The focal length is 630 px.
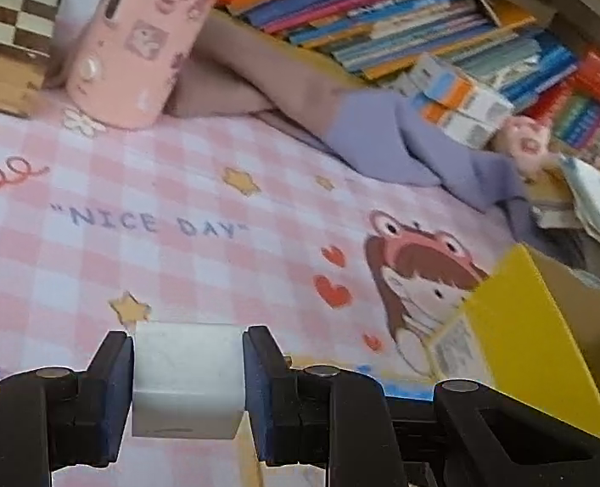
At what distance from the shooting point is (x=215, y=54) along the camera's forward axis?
1.984 ft

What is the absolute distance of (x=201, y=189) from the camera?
50.4 cm

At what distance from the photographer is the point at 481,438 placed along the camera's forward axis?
0.09 m

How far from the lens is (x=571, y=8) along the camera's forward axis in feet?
3.08

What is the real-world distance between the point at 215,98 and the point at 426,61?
1.036ft

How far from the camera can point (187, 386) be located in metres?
0.13

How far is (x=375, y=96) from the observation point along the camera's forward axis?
68.4 centimetres

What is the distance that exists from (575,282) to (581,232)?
1.034 ft

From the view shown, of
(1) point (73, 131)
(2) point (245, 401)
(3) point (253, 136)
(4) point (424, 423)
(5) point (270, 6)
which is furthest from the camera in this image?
(5) point (270, 6)

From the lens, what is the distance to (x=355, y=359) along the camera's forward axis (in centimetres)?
45.5

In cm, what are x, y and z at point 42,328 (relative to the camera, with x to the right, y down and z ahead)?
(-13.9, 4.9, 32.5)

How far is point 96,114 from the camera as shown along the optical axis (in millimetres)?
489

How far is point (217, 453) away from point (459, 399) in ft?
0.85

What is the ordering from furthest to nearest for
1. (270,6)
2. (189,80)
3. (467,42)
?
(467,42) > (270,6) > (189,80)

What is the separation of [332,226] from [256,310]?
164 millimetres

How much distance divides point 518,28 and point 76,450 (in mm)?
860

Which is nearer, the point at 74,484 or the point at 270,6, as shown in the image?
the point at 74,484

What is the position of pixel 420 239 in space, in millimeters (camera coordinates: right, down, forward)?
(126, -3, 655)

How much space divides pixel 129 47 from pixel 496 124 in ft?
1.81

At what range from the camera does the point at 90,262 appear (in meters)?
0.38

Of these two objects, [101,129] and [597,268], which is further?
[597,268]

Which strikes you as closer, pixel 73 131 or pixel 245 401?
pixel 245 401

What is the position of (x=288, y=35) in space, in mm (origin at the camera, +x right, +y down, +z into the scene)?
(-10, -256, 754)
